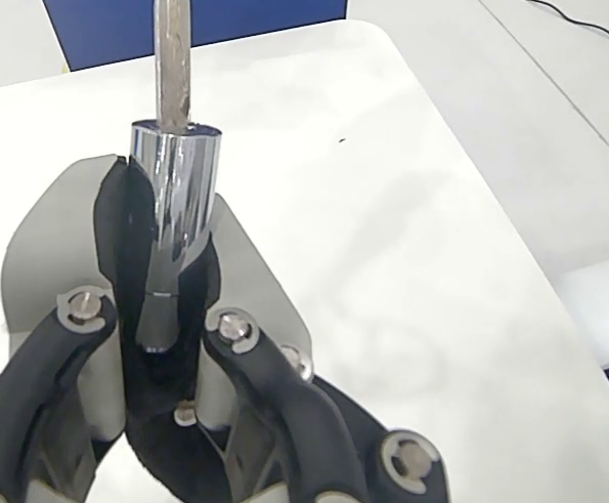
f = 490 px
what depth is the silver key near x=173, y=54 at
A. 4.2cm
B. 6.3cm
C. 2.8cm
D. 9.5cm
D. 9.5cm
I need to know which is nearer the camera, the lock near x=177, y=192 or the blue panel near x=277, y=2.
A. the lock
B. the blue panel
A. the lock
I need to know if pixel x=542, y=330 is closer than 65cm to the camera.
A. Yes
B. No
A. Yes
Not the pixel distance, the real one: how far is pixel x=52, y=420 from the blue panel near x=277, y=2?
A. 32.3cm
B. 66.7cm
B. 66.7cm
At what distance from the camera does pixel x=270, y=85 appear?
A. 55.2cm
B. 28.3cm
A. 55.2cm
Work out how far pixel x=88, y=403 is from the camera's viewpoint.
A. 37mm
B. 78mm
B. 78mm
